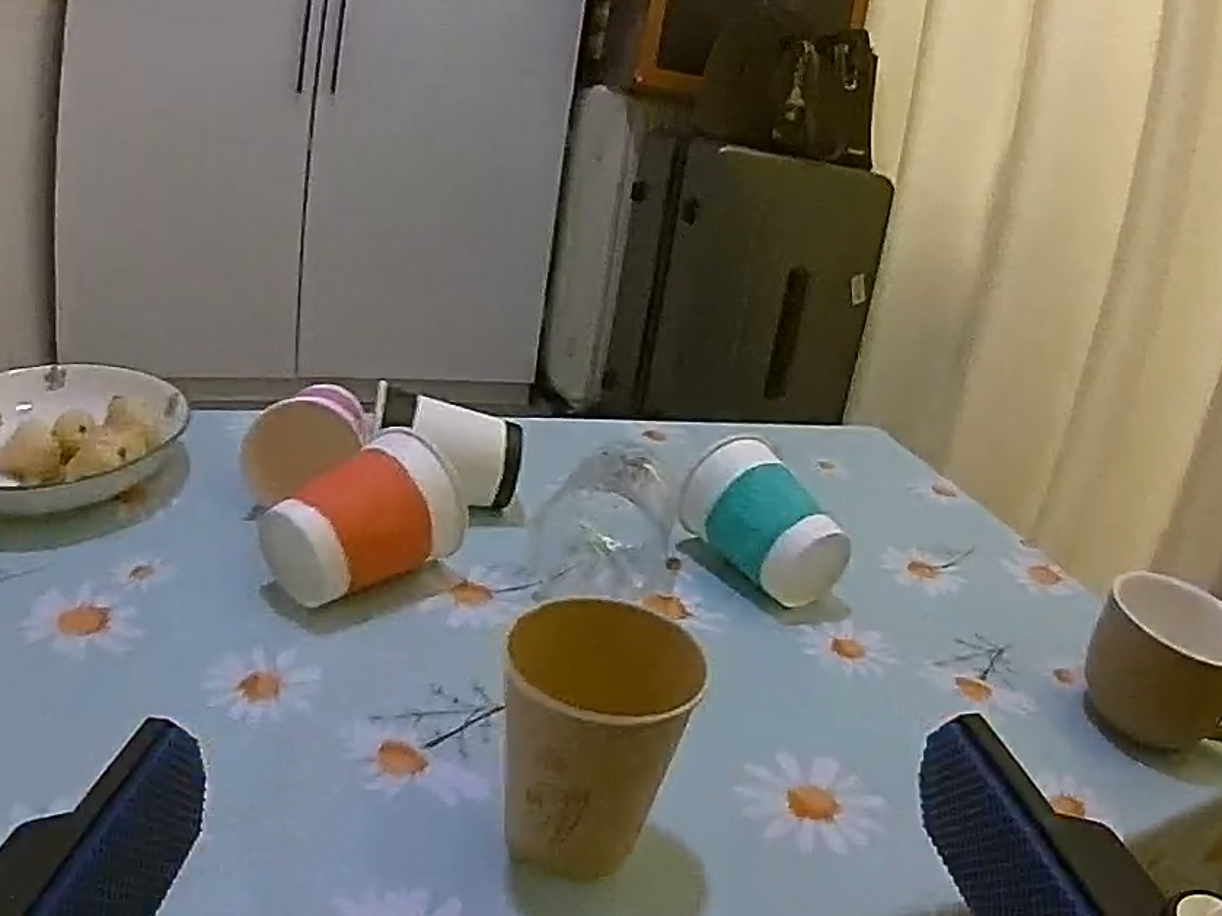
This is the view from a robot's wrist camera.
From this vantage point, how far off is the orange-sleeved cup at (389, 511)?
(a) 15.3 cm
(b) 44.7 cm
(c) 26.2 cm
(b)
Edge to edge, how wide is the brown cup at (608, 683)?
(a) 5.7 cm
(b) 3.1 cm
(a)
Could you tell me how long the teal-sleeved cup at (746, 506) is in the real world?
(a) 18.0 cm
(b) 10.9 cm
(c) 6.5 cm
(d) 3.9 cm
(b)
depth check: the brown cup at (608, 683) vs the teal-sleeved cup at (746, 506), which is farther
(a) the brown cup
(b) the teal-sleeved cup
(b)
